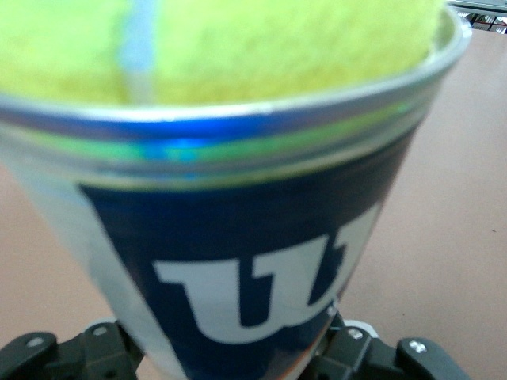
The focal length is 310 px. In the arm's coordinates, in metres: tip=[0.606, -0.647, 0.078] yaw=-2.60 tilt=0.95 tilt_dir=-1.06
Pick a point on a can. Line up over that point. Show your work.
Can: pixel (253, 261)
Where the gripper would land: (237, 365)
Error right in the image: about 0.006 m
Error up in the image: about -0.049 m, after correcting for the viewing angle (in raw pixels, the point is above the landing spot)
Image right, in the arm's axes = (cos(yaw), sin(yaw)) = (cos(-2.60), sin(-2.60)) = (-0.857, -0.516)
Image up, in the arm's axes = (-sin(yaw), cos(yaw)) = (0.516, -0.857)
Move = error right * image right + error up * image up = 0.006 * (-0.857, -0.516) + (-0.049) * (0.516, -0.857) = (-0.030, 0.039) m
Target = tip + move = (0.606, -0.647) + (-0.030, 0.039) = (0.576, -0.608) m
Distance to move = sqrt((-0.030)^2 + 0.039^2) = 0.049 m
Lined up to begin with (within 0.02 m)? 0.049 >= 0.02, so no
